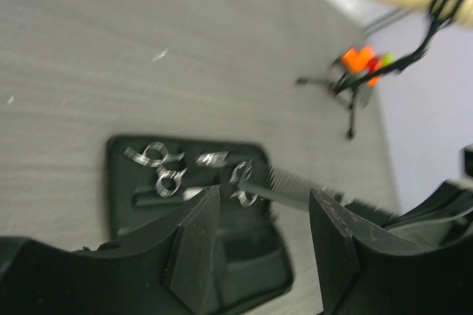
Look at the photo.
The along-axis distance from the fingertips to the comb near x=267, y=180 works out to 16.2 cm.
